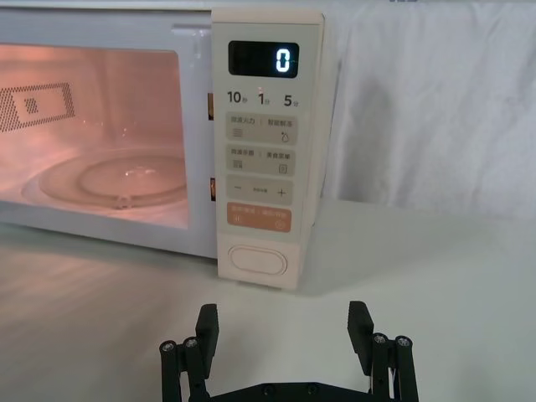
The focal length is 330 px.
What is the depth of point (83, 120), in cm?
58.0
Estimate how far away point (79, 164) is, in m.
0.528
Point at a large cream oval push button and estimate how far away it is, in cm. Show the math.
Pixel: (249, 259)
Edges: (230, 255), (286, 264)
Span in pixels = sqrt((286 - 230)**2 + (264 - 255)**2) = 57 px
True span ~ 5.5 cm
Depth = focal length * true span / span in pixels = 330 * 5.5 / 57 = 31.8 cm
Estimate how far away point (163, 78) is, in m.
0.598
